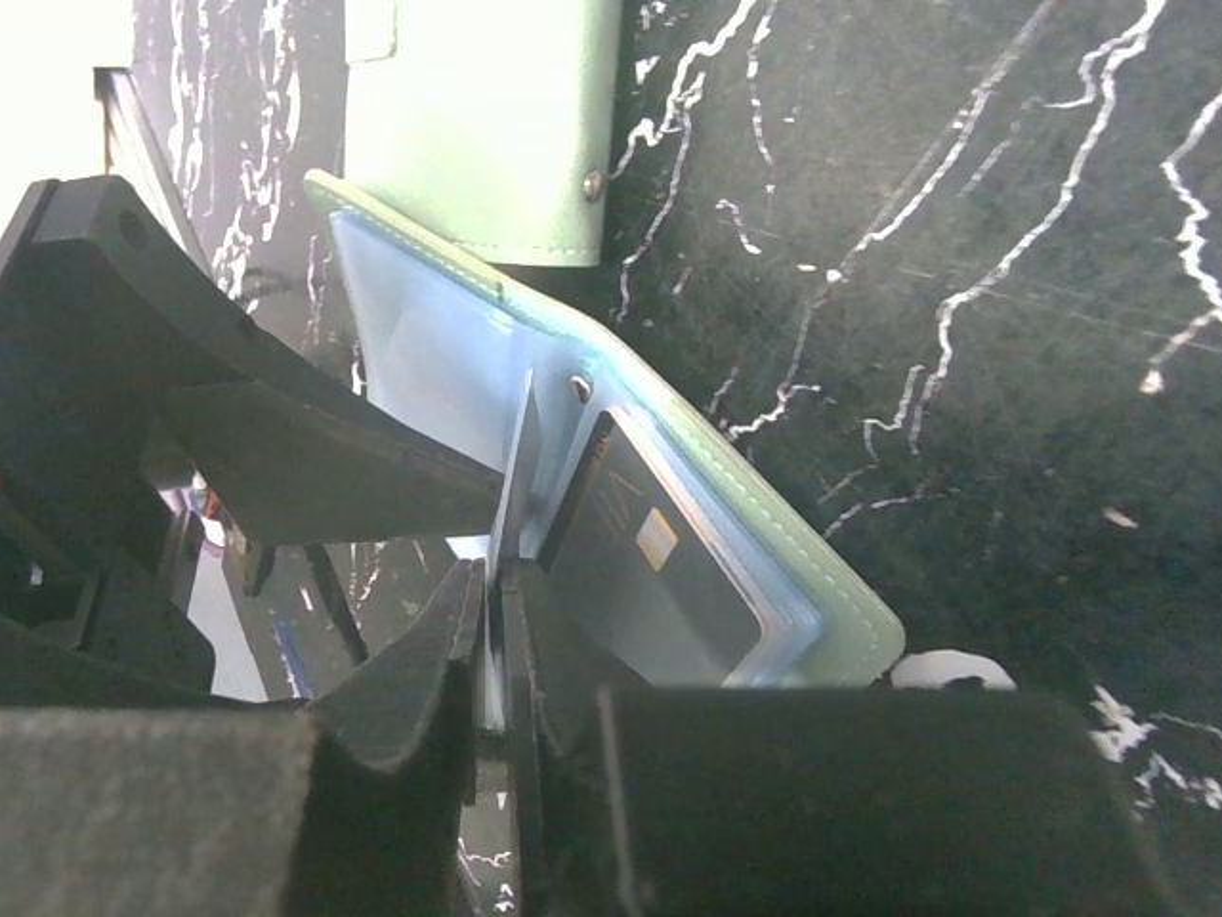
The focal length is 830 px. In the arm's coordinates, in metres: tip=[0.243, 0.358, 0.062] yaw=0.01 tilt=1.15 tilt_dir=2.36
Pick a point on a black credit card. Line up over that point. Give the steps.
Black credit card: at (646, 591)
Where the gripper would land: (493, 573)
Offset right in the picture ≈ 0.005 m
Offset up in the picture ≈ -0.008 m
Picture right, in the arm's axes = (cos(yaw), sin(yaw)) = (cos(0.01), sin(0.01)) = (1.000, 0.010)
Picture up, in the arm's axes = (-sin(yaw), cos(yaw)) = (-0.010, 1.000)
Move = offset right · picture right + offset up · picture up = 0.005 · (1.000, 0.010) + (-0.008) · (-0.010, 1.000) = (0.005, -0.008) m
New position = tip + move = (0.243, 0.358) + (0.005, -0.008) = (0.248, 0.350) m
Distance to move = √(0.005² + (-0.008)²) = 0.009 m
Lined up before moving (within 0.02 m)? 0.009 < 0.02, so yes
